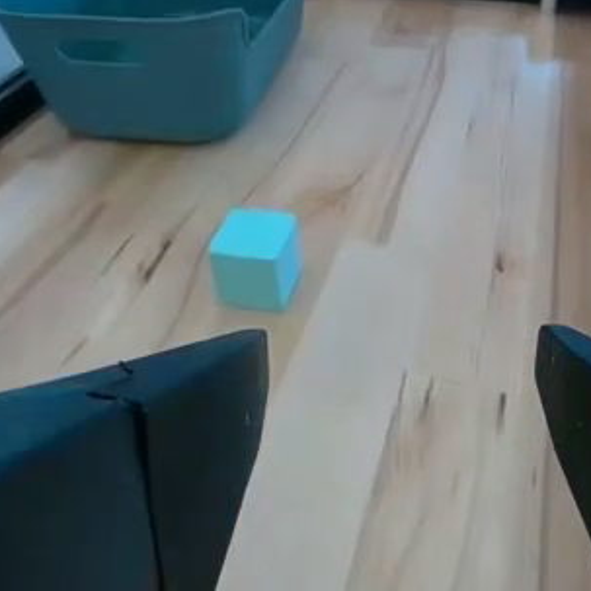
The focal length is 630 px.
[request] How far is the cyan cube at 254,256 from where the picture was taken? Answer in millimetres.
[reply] About 249 millimetres.
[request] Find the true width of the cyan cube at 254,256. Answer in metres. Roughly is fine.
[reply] 0.04 metres wide.
